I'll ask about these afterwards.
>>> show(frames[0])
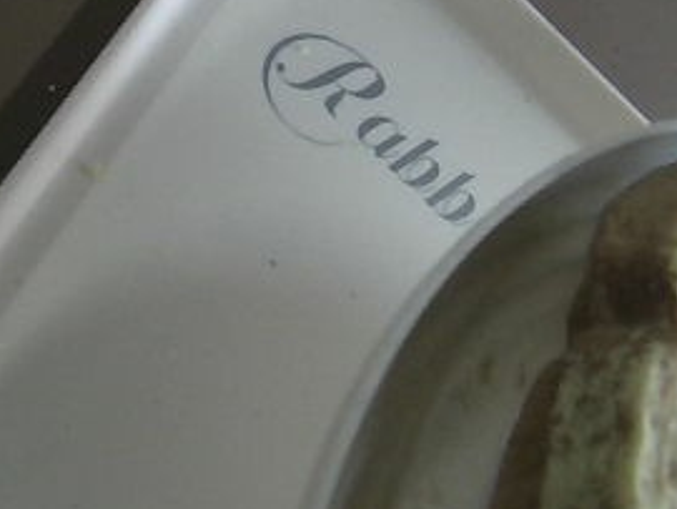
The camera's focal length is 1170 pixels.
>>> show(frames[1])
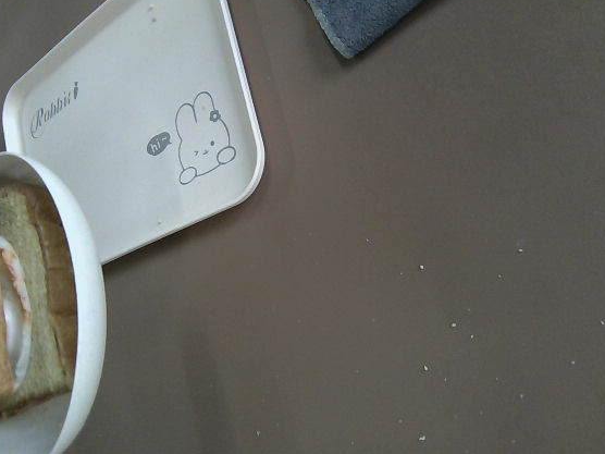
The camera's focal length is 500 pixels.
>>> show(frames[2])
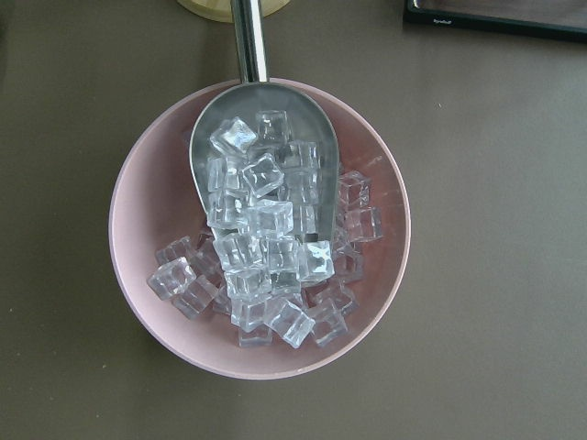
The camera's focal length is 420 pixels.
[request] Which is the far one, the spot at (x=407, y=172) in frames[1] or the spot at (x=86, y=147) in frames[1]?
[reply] My answer is the spot at (x=86, y=147) in frames[1].
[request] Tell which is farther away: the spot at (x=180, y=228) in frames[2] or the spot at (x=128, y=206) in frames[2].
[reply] The spot at (x=180, y=228) in frames[2] is the more distant one.
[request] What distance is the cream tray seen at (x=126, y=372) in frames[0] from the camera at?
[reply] Around 20.5cm.
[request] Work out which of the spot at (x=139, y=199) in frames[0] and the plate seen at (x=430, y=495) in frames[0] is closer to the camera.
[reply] Going with the plate seen at (x=430, y=495) in frames[0].
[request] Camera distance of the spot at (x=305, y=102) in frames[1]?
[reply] The spot at (x=305, y=102) in frames[1] sits about 34.0cm away.
